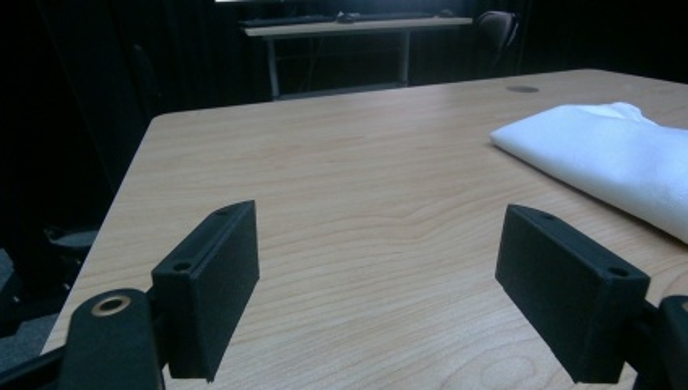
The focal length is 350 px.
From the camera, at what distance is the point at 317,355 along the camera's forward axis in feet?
0.498

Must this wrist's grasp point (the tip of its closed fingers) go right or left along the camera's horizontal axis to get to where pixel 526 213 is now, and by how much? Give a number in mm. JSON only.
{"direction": "right", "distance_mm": 37}

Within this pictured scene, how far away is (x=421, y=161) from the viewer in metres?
0.326

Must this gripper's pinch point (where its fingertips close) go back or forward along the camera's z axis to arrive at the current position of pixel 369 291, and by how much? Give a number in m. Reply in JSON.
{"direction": "forward", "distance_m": 0.070}

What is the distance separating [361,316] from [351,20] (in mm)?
1608

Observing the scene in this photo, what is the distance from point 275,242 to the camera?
223 mm

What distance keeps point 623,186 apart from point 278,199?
24.1cm

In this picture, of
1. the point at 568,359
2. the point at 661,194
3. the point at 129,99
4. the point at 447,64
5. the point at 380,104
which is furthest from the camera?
the point at 447,64

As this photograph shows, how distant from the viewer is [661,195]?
0.212 metres

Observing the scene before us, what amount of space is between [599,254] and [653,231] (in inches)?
8.19

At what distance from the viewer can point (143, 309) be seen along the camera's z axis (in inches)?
2.38

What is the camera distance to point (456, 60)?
6.147 ft

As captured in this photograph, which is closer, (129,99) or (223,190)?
(223,190)

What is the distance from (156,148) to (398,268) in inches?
12.04

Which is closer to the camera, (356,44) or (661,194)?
(661,194)

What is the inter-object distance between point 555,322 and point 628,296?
1.7cm

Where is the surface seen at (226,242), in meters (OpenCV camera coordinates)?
(-0.026, 0.010, 0.078)

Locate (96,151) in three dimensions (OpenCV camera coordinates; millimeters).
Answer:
(-889, -157, 1254)

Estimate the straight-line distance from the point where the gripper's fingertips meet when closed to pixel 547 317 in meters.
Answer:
0.054

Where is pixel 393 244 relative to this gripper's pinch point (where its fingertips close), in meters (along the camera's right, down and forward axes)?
(0.021, 0.023, 0.105)

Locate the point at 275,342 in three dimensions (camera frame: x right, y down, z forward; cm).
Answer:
(-3.1, 6.6, 15.8)

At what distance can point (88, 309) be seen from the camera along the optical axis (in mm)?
60

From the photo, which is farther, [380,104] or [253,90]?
[253,90]

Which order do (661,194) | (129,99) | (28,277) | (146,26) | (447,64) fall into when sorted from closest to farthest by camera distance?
(661,194)
(28,277)
(129,99)
(146,26)
(447,64)

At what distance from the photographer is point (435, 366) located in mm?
146

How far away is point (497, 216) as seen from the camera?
24.1 cm

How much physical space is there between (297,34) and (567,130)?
1.286 m
